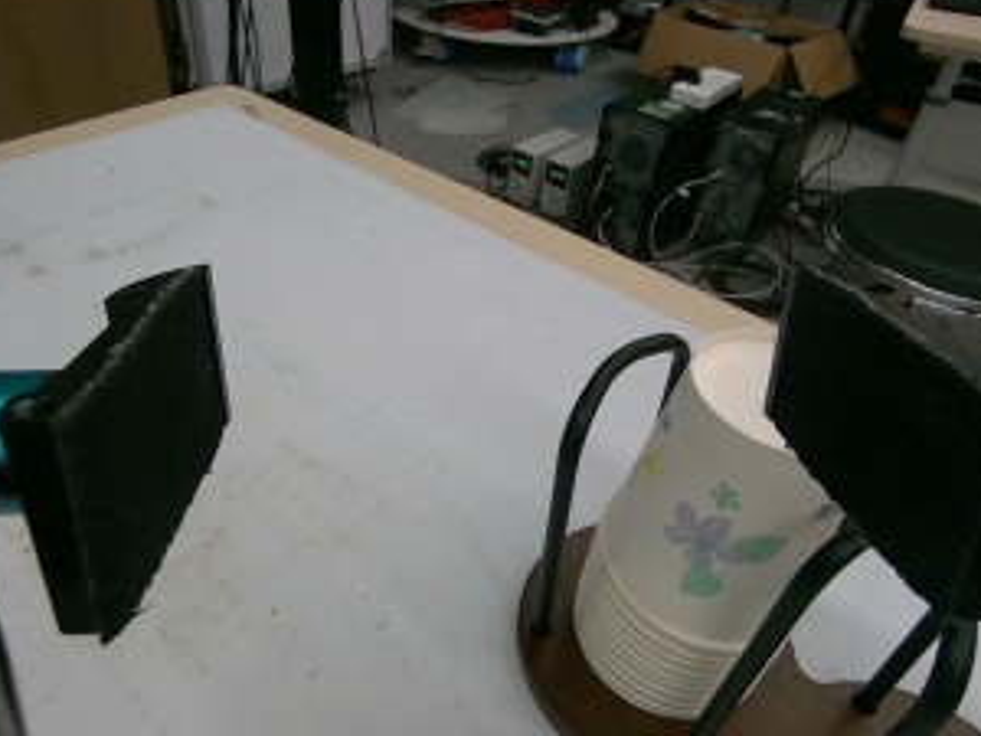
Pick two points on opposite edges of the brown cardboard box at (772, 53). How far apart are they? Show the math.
Physical size: about 71.7 cm
Edges: (649, 30), (855, 70)
Size in the image = sqrt((855 - 649)^2 + (70 - 30)^2) = 210 px
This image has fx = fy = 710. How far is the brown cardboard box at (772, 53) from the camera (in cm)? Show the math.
Depth = focal length * physical size / size in the image = 710 * 71.7 / 210 = 242.4 cm
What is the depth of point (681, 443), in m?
0.201
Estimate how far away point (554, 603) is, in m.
0.284
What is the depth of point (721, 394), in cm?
19.9
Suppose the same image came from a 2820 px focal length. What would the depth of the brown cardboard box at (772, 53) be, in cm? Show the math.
Depth = focal length * physical size / size in the image = 2820 * 71.7 / 210 = 962.8 cm
